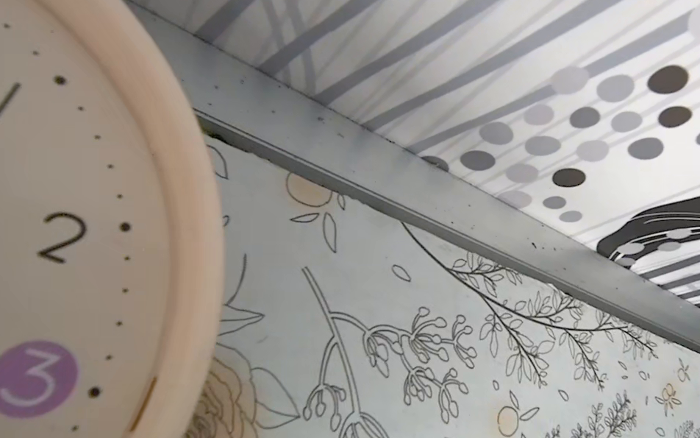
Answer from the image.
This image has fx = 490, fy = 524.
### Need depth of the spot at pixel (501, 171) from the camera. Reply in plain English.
It's about 7.5 inches away.

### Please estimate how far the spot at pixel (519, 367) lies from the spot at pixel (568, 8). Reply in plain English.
approx 4.5 inches

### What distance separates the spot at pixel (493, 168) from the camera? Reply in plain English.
Depth: 7.5 inches.

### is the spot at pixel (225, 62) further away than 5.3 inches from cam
yes

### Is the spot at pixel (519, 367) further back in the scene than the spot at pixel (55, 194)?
yes

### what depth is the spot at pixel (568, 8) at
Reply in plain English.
4.9 inches.

